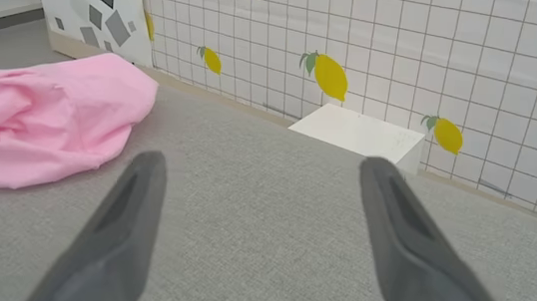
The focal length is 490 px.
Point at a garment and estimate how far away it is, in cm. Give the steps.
Pixel: (33, 126)
Edge pixels: (1, 71), (24, 185)
Apparent size = sqrt((24 - 1)^2 + (185 - 71)^2) = 116 px
Real size: about 9.2 cm
Depth = focal length * real size / apparent size = 490 * 9.2 / 116 = 38.9 cm
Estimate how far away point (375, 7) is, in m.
0.89
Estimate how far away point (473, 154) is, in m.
0.87
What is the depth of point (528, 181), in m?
0.83
